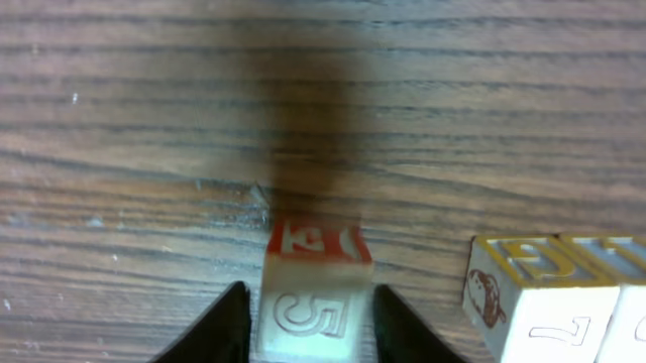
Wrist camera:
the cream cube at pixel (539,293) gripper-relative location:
Right by 6.2 centimeters / up by 0.4 centimeters / back by 0.1 centimeters
